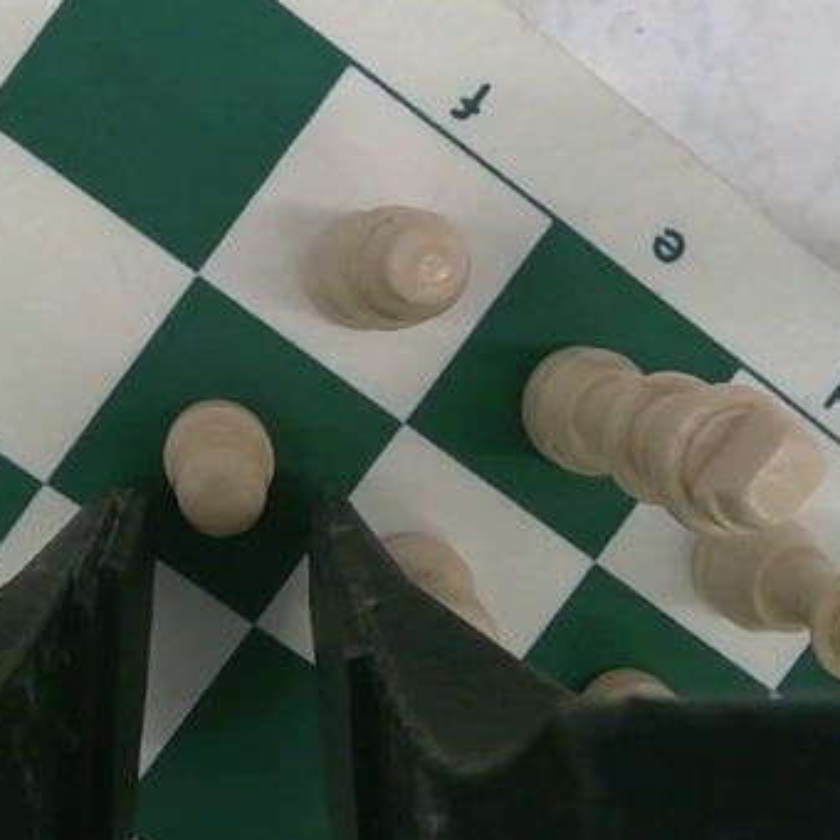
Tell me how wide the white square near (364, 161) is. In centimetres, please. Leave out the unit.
3.7
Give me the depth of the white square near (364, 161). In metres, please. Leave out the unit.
0.153
